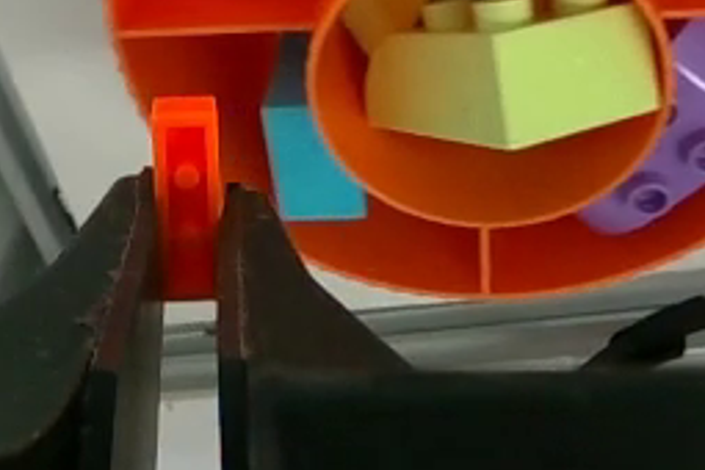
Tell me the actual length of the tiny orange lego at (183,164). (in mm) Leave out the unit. 25
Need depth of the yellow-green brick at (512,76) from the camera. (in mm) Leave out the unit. 174
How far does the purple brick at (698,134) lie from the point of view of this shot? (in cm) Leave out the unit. 22.0
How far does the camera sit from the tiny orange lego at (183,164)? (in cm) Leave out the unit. 13.7
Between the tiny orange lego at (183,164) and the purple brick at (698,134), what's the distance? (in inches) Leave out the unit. 5.1
